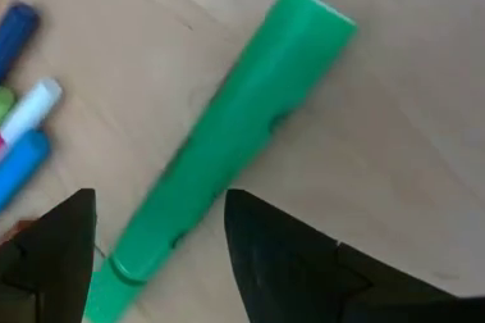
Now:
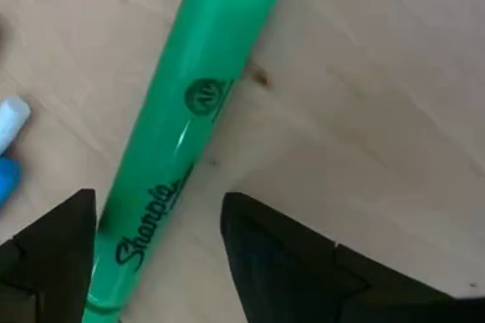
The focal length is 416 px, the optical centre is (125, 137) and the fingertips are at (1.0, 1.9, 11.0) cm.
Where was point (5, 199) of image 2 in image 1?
[35, 168]
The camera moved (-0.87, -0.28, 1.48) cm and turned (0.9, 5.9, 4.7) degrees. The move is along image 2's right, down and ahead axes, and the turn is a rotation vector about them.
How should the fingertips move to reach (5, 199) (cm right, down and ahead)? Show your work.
Same point in image 1: (35, 168)
Lens distortion: small
With the camera's turn undone = (35, 168) rotated by (-0.9, -5.9, -4.7) degrees = (-8, 185)
Parallax in y = 185 - 199 = -14 px
Pixels from centre = 185 - 137 = 48 px
Depth = (focal length * move down - pixels from centre * move ahead) / parallax = (416 * (-0.28) - 48 * 1.48) / (-14) = (-116.48 - 71.04) / (-14) = -187.52 / (-14) = 13.4 cm
Right of the camera = (x - centre x) * depth / focal length = (5 - 125) * 13.4 / 416 = -3.9 cm
Down from the camera = (y - centre y) * depth / focal length = (199 - 137) * 13.4 / 416 = 2.0 cm
Offset = (right, down, depth) - fingertips = (-3.9, 2.0, 13.4) - (1.0, 1.9, 11.0) = (-4.9, 0.1, 2.4) cm
Between the fingers? no
